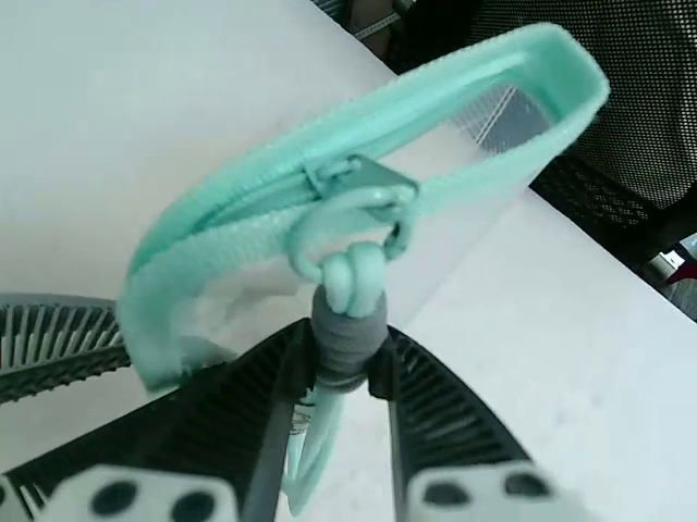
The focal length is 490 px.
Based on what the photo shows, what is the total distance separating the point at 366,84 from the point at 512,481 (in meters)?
0.374

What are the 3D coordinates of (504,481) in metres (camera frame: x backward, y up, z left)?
(-0.079, -0.036, -0.026)

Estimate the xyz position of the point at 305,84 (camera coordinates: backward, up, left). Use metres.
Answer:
(-0.393, 0.135, 0.029)

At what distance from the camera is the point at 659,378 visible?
36.1 centimetres

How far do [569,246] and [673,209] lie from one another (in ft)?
0.601

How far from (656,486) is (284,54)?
411 mm

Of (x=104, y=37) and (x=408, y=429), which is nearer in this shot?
(x=408, y=429)

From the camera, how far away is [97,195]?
1.016 ft

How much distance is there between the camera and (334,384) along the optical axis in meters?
0.132

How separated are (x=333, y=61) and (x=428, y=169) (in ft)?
0.396

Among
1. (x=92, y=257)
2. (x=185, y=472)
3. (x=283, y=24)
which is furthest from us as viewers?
(x=283, y=24)

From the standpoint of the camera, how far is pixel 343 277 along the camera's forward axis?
0.108m

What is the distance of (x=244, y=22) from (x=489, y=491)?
40.9cm

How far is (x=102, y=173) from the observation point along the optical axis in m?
0.317

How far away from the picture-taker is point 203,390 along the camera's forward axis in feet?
0.342

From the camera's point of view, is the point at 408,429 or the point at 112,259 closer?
the point at 408,429

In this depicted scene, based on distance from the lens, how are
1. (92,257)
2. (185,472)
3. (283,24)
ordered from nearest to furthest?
(185,472) < (92,257) < (283,24)

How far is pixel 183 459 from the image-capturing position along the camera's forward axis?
0.273ft

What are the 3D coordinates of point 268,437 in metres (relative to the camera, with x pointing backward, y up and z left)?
(-0.094, -0.035, 0.014)

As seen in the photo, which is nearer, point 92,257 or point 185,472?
point 185,472

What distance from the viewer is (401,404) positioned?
0.102 m

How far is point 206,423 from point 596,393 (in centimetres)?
32.6

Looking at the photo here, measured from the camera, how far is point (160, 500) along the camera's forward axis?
0.072m
